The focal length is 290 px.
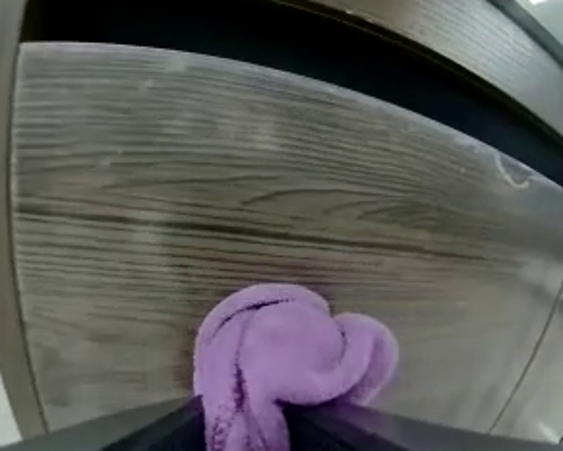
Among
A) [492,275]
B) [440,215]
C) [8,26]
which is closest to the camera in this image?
[8,26]

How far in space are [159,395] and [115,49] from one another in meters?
0.143

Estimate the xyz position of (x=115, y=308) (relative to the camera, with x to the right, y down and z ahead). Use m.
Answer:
(-0.065, 0.032, 0.100)

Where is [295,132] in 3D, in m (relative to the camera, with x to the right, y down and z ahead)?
(0.005, -0.035, 0.109)

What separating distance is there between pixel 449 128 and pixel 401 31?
0.049 meters

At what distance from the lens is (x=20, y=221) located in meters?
0.082

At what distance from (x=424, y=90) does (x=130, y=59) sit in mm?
123

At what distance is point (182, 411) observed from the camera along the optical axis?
0.242 ft

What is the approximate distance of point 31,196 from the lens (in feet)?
0.271

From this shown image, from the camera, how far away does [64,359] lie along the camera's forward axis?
0.313ft

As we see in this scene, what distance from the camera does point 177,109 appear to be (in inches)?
3.72

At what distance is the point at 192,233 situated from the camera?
10.4cm

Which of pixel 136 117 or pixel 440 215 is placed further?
pixel 440 215

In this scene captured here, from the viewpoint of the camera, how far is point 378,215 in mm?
127

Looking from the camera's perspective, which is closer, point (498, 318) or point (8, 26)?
point (8, 26)

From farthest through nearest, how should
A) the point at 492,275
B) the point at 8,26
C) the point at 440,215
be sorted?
1. the point at 492,275
2. the point at 440,215
3. the point at 8,26

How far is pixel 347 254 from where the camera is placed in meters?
0.126

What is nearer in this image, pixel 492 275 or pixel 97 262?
pixel 97 262

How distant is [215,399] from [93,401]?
0.076 m

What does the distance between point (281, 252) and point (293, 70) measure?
71 mm

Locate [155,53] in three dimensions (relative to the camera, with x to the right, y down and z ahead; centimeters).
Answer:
(-4.1, -6.1, 8.8)

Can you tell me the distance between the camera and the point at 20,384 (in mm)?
90

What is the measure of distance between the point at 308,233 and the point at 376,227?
3.2 centimetres
